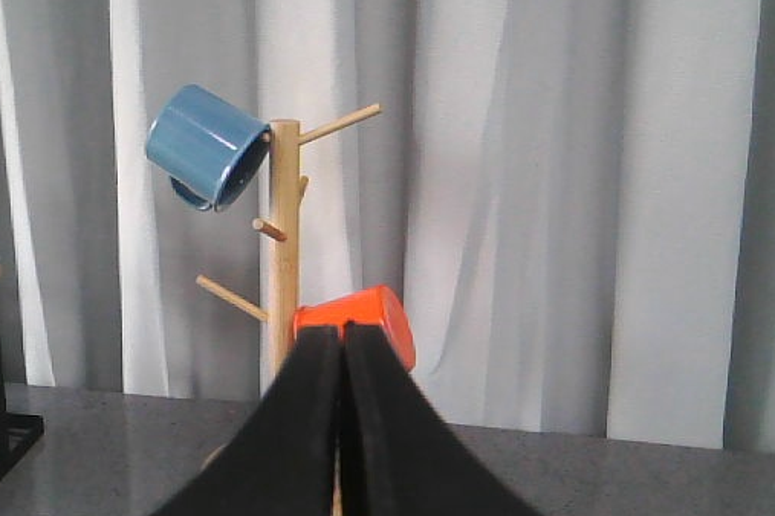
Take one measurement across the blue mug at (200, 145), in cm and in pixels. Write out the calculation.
Real size ≈ 8.2 cm
Edges: (157, 117), (250, 178)
Apparent size = √((250 - 157)² + (178 - 117)²) = 111 px
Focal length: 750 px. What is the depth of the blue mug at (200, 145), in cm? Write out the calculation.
Depth = focal length × real size / apparent size = 750 × 8.2 / 111 = 55.4 cm
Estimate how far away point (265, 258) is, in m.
0.696
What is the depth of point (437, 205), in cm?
64.7
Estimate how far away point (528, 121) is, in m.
0.615
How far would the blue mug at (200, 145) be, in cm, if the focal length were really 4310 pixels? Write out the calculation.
Depth = focal length × real size / apparent size = 4310 × 8.2 / 111 = 318.4 cm
